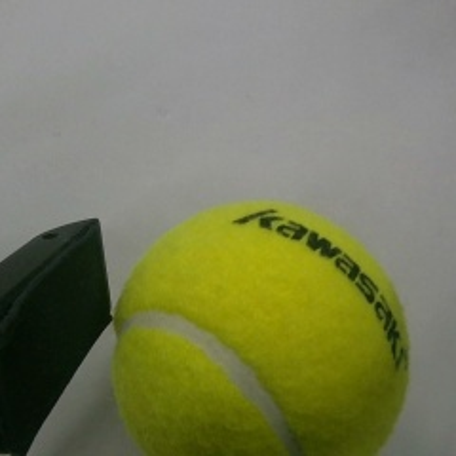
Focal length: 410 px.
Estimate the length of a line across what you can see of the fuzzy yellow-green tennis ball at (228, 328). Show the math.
Real size ~ 5.6 cm
Endpoints: (114, 328), (405, 328)
Size in the image = 405 - 114 = 291 px
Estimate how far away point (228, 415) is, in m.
0.067
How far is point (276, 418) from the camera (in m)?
0.067
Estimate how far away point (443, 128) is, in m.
0.189
